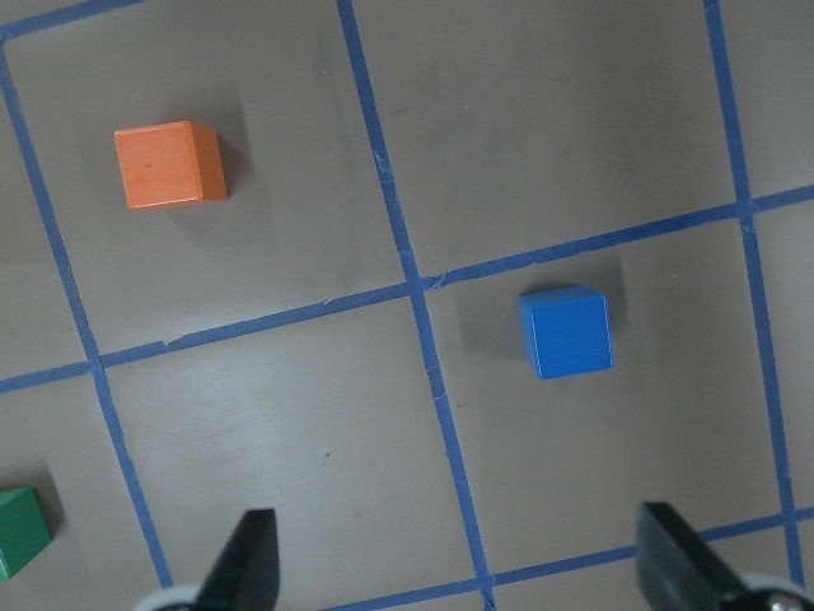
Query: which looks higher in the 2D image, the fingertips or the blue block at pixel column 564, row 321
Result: the blue block at pixel column 564, row 321
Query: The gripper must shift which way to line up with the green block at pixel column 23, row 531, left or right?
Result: left
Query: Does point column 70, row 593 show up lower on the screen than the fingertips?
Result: yes
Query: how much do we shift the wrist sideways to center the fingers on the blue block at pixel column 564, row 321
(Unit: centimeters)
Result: 8.6 to the right
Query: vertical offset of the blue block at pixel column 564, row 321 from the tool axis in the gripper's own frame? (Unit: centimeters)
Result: 2.8 up
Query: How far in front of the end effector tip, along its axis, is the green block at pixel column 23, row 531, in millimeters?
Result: 271
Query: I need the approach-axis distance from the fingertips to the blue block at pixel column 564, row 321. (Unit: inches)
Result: 8.7
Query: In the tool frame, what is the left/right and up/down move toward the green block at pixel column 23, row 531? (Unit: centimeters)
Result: 30.4 to the left and 13.8 down
